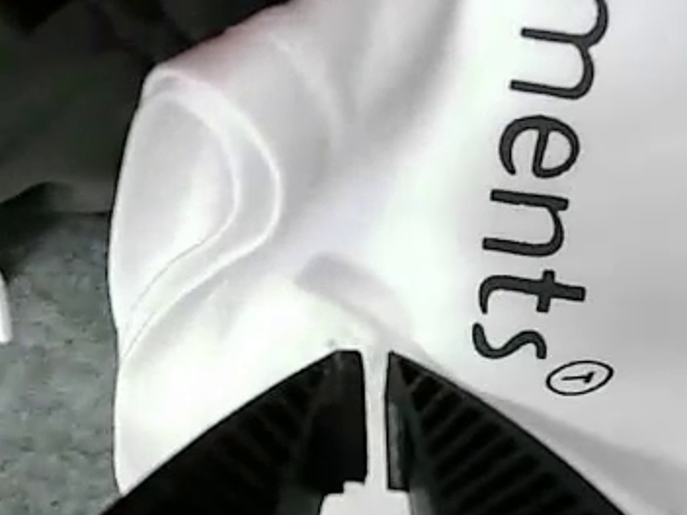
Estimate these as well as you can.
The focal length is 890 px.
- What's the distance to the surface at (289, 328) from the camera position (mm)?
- 146 mm
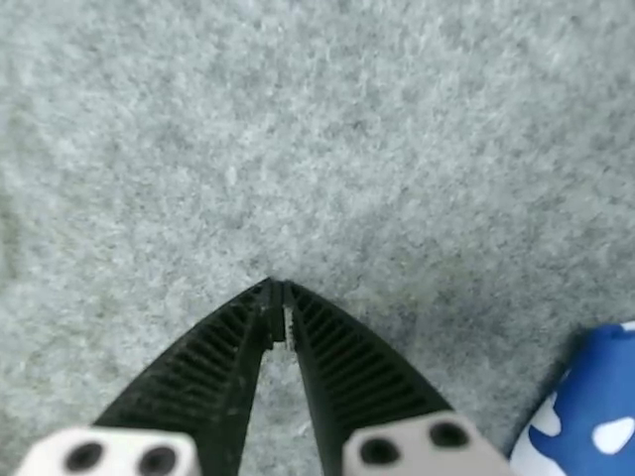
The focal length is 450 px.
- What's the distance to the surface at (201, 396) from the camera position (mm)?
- 87 mm
